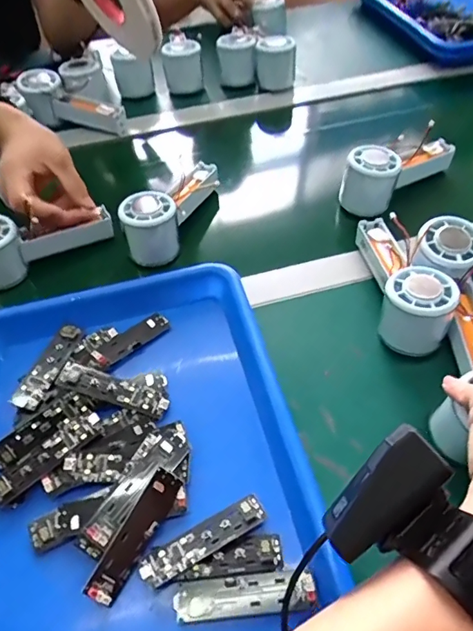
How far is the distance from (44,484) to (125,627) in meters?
0.114

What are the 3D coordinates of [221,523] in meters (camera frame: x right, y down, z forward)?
(-0.011, 0.146, 0.341)

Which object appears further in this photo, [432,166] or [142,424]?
[432,166]

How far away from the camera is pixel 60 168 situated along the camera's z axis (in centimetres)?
50.1

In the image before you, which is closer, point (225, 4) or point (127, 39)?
point (127, 39)

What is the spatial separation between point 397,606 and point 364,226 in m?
0.369

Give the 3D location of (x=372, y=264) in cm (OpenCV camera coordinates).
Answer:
(13.3, -5.0, 47.5)

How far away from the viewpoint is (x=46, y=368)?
1.371 feet

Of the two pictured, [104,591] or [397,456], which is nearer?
[397,456]

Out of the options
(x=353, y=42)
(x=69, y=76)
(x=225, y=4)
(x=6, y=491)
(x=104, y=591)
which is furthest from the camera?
(x=353, y=42)

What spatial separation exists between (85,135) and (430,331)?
537mm

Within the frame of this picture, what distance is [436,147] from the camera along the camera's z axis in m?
0.557

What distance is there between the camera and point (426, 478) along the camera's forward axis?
236 millimetres

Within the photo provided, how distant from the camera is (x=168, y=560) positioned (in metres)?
0.327

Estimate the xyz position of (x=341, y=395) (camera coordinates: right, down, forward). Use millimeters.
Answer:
(89, 68, 411)

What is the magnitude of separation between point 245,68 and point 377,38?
13.56 inches

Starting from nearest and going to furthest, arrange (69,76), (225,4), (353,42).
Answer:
(69,76) → (225,4) → (353,42)

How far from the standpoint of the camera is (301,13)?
3.659ft

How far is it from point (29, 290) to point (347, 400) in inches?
14.46

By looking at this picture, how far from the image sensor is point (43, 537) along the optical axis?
1.108ft

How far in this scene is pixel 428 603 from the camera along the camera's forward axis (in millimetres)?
208

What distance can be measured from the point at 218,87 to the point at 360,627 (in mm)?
748

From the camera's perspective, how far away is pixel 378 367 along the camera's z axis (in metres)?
0.428
